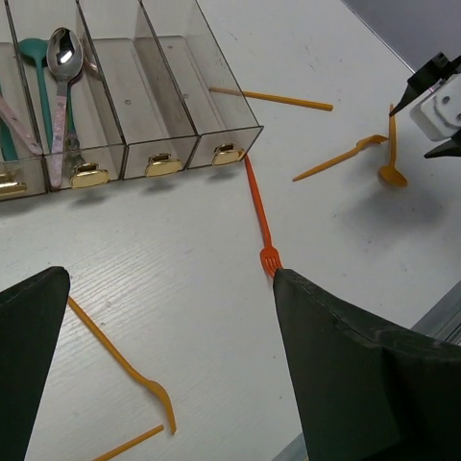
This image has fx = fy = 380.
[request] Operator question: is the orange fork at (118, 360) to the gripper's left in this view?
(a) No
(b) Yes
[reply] (b)
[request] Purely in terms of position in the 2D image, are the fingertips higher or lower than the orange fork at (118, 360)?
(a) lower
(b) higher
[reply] (b)
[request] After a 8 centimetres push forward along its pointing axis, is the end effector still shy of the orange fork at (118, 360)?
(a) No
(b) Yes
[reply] (a)
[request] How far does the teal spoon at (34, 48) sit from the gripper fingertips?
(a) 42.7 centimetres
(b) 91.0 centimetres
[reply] (a)
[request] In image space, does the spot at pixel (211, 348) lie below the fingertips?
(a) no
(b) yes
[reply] (b)
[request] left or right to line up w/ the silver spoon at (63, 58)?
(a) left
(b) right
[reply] (a)
